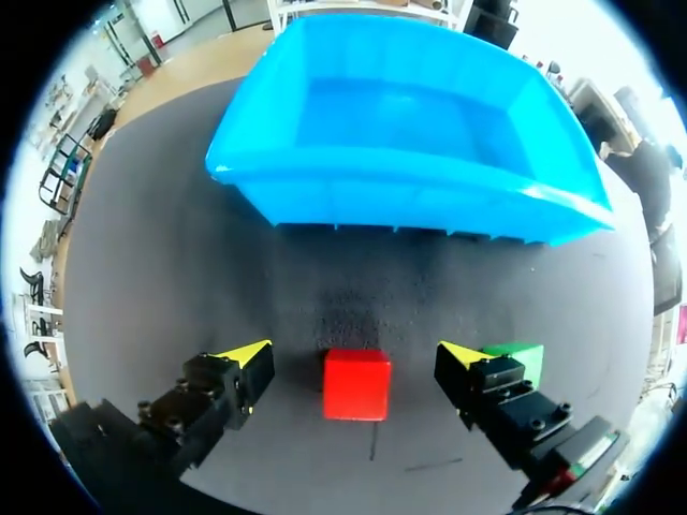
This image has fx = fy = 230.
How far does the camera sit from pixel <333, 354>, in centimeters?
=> Its depth is about 10.3 centimeters.
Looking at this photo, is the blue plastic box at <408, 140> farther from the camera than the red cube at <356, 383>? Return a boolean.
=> True
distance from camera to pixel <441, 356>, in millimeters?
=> Roughly 93 millimeters from the viewpoint.
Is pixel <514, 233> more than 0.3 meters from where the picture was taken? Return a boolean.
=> False
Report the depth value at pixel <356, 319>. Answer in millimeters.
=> It's roughly 120 millimeters from the lens.
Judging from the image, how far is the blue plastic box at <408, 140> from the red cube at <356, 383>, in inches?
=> Estimated: 6.1 inches.
